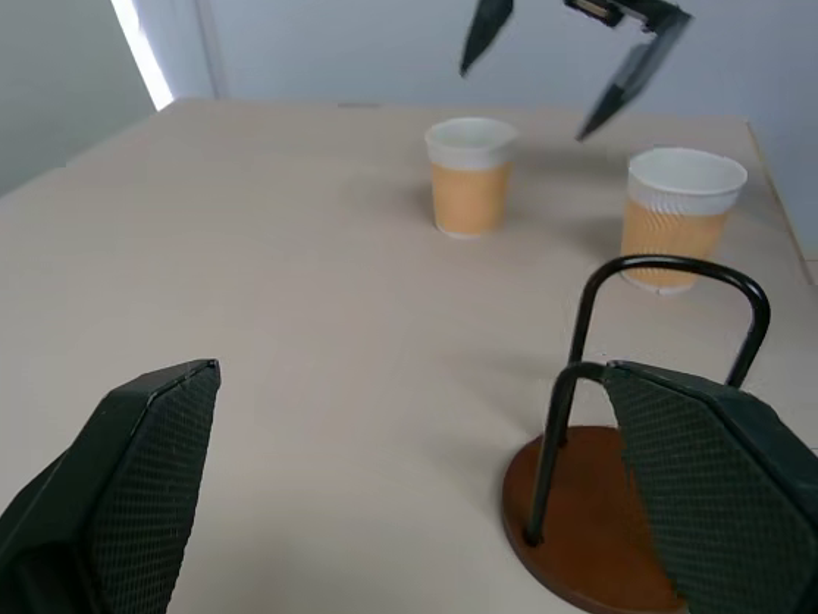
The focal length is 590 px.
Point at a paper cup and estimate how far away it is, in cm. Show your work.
Location: (470, 152)
Edge pixels: (432, 177), (508, 177)
Size in pixels = 508 - 432 = 76 px
Physical size ~ 5.8 cm
Depth = focal length * physical size / size in pixels = 590 * 5.8 / 76 = 45.0 cm
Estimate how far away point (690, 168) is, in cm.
38.5
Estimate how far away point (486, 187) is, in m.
0.443
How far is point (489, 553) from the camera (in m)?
0.255
